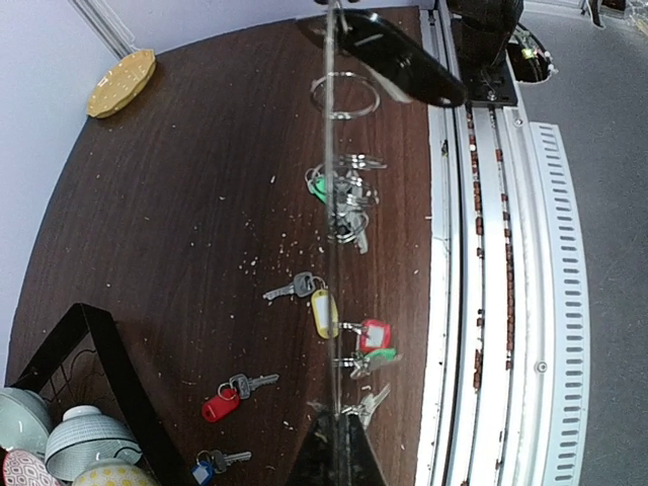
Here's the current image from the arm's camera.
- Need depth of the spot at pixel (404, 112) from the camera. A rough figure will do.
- ~387 millimeters.
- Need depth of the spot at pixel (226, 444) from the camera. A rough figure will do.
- ~296 millimeters.
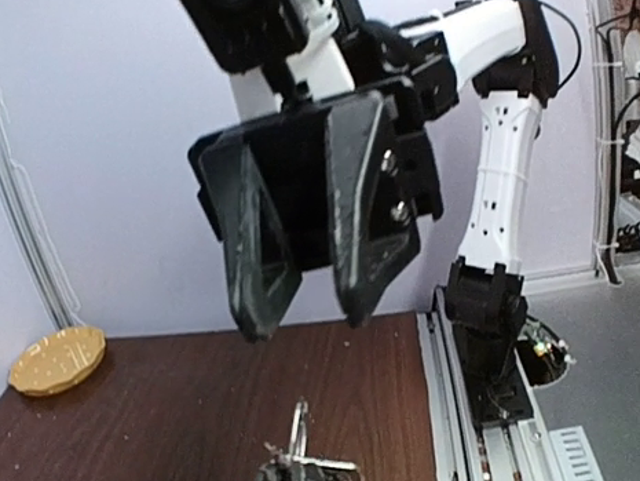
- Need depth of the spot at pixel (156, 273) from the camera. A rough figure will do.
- ~791 millimeters.
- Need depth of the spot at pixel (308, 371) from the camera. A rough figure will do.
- ~613 millimeters.
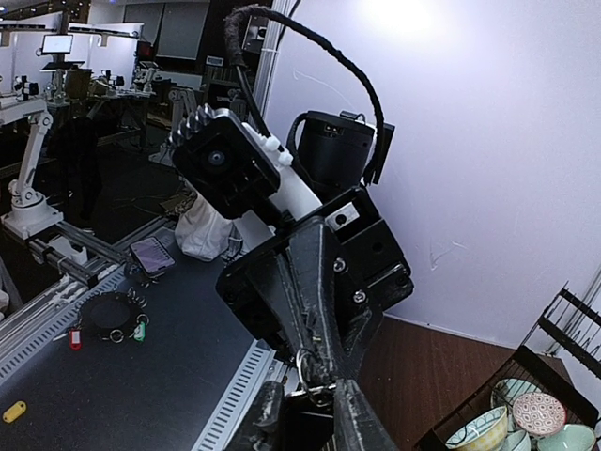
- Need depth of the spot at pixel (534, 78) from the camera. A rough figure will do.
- ~530 millimeters.
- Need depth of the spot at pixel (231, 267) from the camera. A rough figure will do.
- ~174 millimeters.
